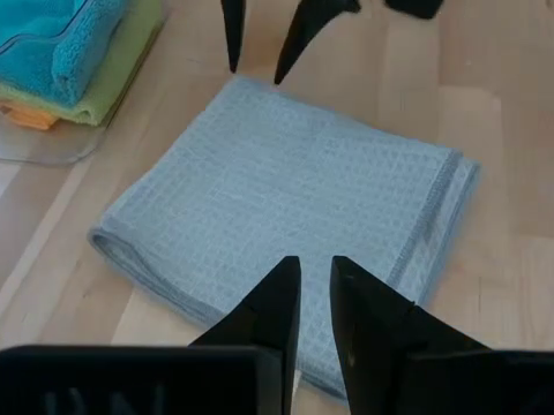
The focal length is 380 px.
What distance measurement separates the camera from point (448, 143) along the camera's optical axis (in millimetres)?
277

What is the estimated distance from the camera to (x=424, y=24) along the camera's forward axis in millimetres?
347

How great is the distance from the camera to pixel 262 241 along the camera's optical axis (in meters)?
0.254

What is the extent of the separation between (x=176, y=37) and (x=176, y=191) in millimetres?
191

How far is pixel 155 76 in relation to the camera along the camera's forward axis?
0.353 m

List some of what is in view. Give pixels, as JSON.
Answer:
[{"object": "turquoise", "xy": [23, 29]}]

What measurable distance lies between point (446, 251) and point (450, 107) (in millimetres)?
128

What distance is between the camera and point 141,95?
13.47 inches

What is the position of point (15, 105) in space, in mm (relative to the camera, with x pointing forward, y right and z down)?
(319, -223, -87)

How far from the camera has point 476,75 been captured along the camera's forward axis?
0.307 metres

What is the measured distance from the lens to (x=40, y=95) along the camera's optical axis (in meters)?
0.302

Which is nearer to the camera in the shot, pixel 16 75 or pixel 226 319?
pixel 226 319

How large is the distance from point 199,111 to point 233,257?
0.143 meters

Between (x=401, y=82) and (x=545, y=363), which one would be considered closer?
(x=545, y=363)

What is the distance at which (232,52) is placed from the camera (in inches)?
10.30

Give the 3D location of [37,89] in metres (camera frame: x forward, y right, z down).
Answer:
(0.299, -0.191, -0.094)

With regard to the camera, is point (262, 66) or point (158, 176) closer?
point (158, 176)

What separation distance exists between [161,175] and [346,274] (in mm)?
226
